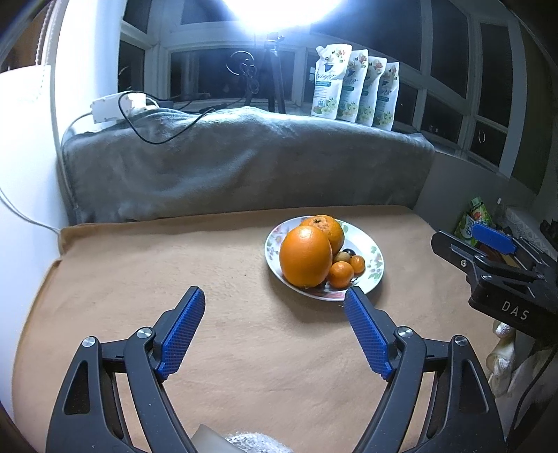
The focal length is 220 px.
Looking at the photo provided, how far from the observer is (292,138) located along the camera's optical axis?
33.4 cm

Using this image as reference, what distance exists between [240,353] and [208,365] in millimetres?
39

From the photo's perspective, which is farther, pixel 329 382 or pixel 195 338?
pixel 195 338

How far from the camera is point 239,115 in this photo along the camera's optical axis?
31.2cm

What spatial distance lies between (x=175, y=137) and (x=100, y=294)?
0.271 meters

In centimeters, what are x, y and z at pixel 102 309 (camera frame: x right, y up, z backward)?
(-24.0, -10.9, -21.3)

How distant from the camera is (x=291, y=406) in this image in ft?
0.512

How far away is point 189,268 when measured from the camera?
0.975ft

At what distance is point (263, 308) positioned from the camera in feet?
0.838

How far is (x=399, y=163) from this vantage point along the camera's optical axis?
408 mm

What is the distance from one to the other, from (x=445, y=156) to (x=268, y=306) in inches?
23.17

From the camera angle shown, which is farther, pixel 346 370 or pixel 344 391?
pixel 346 370

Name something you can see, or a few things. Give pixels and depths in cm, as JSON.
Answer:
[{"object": "tan blanket", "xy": [139, 265], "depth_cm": 28.9}, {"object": "grey blanket", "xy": [244, 160], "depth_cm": 33.3}, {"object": "floral white plate", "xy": [375, 259], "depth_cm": 30.2}]

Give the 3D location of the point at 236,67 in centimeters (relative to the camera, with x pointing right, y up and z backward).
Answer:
(-19.2, 82.8, -83.6)

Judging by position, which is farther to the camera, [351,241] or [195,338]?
[351,241]

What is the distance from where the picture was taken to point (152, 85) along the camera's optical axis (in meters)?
0.714

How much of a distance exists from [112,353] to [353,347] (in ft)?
0.772

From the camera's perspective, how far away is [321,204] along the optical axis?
43.1cm
